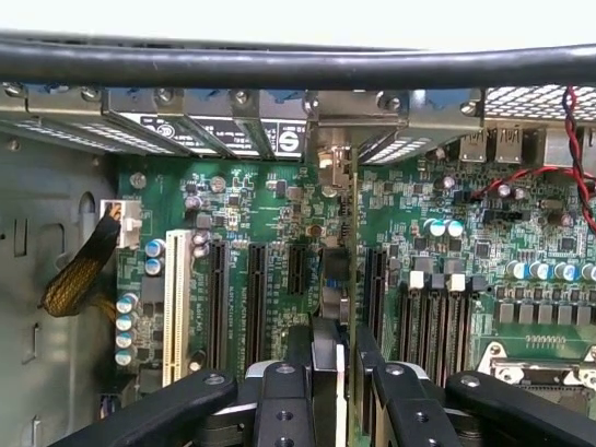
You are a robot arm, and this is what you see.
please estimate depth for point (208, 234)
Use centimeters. 22.6 centimeters
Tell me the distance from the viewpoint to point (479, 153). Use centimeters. 21.0 centimeters
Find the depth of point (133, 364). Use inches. 8.9 inches
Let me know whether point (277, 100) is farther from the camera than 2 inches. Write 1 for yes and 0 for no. 1
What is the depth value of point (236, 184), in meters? 0.226 meters
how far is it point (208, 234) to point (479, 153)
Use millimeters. 142 millimeters
